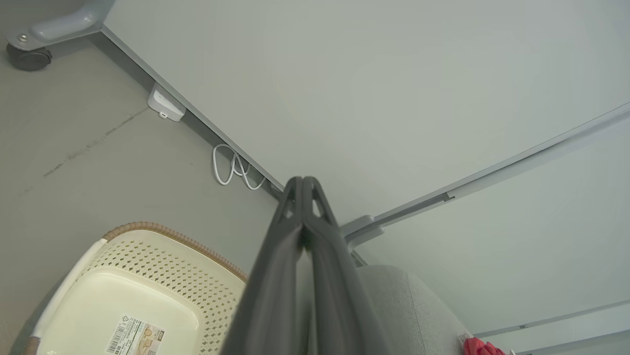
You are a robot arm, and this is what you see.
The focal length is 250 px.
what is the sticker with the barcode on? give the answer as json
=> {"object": "sticker with barcode", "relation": "in", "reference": "basket, on its inside bottom"}
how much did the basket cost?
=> i can't tell the price from this photo.
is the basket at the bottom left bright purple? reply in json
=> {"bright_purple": false, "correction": "the basket is cream coloured"}
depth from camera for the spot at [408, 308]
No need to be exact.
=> It's 23 in away.
